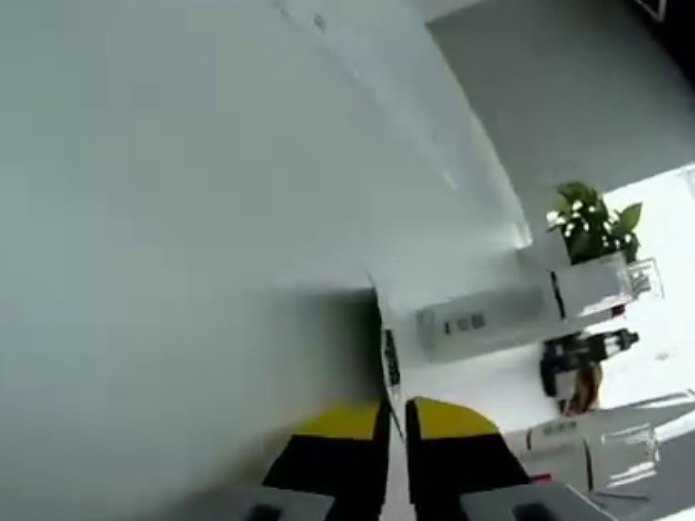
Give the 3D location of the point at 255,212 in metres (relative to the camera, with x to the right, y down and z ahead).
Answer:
(-0.040, -0.021, 0.150)

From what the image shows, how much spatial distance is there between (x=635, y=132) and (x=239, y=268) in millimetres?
2790

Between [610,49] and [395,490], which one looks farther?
[610,49]

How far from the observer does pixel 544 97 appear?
7.408ft

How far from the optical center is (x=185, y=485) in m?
0.086

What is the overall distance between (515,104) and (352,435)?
117.12 inches

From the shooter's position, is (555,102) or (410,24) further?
(555,102)

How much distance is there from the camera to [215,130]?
139mm

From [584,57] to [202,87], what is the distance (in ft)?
10.602

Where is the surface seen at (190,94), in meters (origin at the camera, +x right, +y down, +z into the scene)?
(-0.070, -0.070, 0.130)

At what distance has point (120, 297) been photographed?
0.091 metres

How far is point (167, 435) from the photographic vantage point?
0.293 ft

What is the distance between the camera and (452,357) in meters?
0.247

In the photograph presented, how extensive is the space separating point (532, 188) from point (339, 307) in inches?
96.86

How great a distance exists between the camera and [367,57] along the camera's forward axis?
1.058 feet

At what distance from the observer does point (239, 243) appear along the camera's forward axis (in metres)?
0.138

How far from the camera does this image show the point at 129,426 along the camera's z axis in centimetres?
8.0

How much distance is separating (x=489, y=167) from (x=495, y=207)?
20.5cm

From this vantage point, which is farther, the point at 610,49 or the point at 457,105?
the point at 610,49

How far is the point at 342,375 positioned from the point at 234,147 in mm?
118

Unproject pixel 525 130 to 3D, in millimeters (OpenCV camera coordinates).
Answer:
(1345, -989, 2312)

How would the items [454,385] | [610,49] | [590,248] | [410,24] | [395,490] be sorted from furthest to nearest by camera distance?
[610,49]
[590,248]
[410,24]
[454,385]
[395,490]

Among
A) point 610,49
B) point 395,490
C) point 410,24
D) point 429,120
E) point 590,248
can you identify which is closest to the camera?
point 395,490
